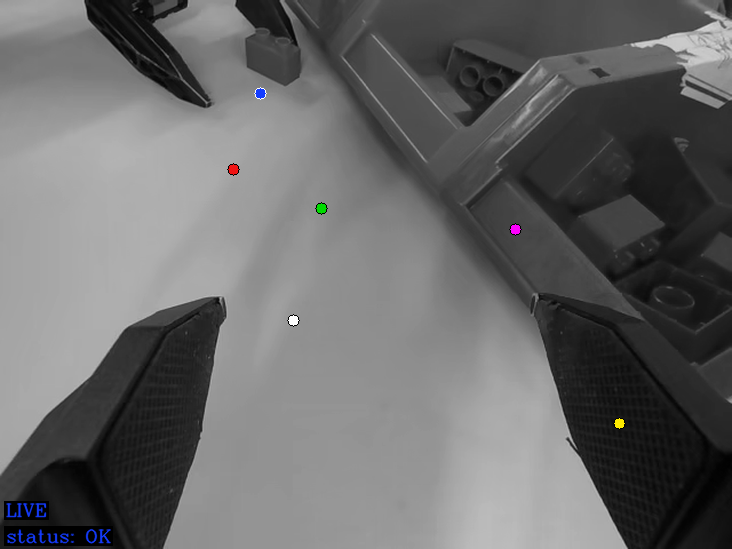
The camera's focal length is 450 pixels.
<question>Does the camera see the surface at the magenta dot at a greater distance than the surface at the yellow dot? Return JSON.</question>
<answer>{"value": true}</answer>
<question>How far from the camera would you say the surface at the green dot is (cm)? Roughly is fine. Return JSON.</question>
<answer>{"value_cm": 23}</answer>
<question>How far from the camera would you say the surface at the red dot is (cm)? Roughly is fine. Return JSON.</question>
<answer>{"value_cm": 23}</answer>
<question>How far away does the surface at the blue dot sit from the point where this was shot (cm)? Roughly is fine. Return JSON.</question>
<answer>{"value_cm": 27}</answer>
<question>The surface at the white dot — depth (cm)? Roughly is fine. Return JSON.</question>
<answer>{"value_cm": 19}</answer>
